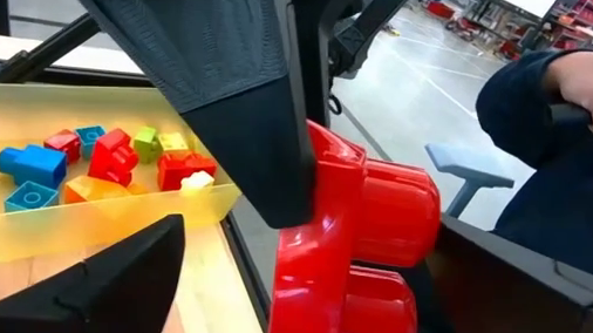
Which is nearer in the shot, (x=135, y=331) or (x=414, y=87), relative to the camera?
(x=135, y=331)

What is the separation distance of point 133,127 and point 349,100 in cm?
261.1

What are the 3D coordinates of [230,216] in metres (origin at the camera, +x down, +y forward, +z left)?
(0.058, 0.439, 0.078)

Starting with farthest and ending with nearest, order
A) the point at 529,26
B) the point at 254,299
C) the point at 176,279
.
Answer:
the point at 529,26, the point at 254,299, the point at 176,279

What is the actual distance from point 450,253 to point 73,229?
31.9 centimetres

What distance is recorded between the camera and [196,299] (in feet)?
1.137

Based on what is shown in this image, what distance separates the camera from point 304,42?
0.384 feet

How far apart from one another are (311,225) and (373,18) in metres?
0.543

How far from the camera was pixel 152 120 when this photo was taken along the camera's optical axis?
1.628 ft

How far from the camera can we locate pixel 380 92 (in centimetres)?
332.7

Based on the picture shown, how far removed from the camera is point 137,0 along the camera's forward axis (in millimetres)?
76

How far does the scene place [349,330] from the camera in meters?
0.101

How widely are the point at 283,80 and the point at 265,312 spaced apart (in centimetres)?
33.0

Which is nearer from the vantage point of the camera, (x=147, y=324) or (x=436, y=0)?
(x=147, y=324)

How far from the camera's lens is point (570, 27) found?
4483 millimetres

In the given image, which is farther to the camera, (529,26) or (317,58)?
(529,26)

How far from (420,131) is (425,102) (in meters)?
0.679

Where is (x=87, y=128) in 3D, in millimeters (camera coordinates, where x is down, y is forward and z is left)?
(-45, 428, 246)

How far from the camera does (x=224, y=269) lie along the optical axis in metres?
0.384

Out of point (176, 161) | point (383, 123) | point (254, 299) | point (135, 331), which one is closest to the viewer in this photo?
point (135, 331)

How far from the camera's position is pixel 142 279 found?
7.8 cm

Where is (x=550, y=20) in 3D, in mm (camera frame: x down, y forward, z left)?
(-1721, 4613, -2979)

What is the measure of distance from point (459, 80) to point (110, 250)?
4894mm
